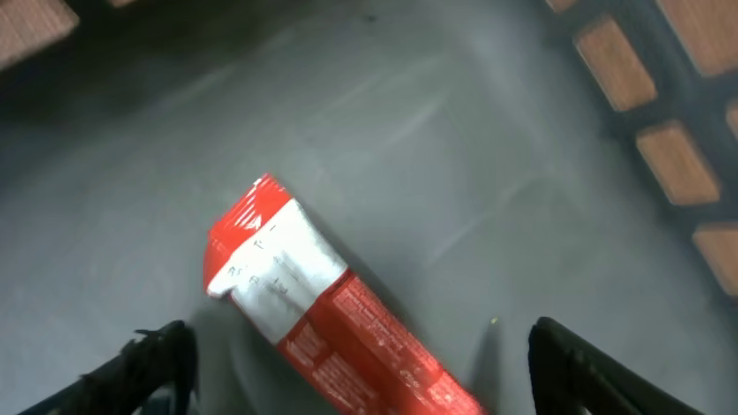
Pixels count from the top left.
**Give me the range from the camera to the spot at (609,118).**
It's roughly 5 in from the lens.

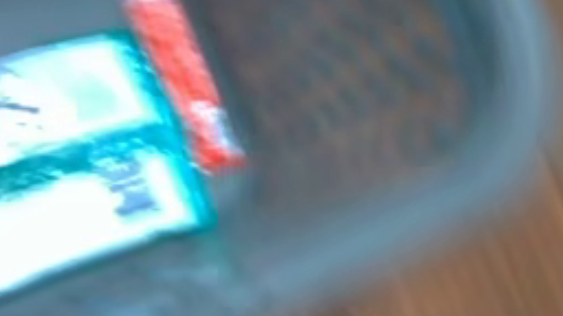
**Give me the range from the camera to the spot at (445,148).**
It's roughly 12 in from the lens.

